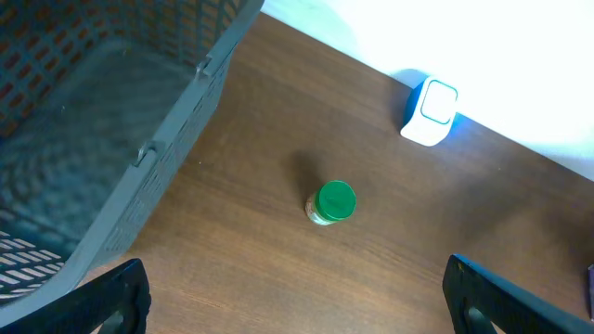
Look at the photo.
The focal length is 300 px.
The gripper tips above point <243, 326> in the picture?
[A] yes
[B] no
[A]
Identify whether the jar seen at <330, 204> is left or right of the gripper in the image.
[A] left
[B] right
[B]
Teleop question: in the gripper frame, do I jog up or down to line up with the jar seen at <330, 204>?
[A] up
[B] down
[B]
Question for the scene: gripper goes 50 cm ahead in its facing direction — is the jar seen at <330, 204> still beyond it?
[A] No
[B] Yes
[A]
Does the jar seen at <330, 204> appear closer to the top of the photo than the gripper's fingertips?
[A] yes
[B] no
[A]
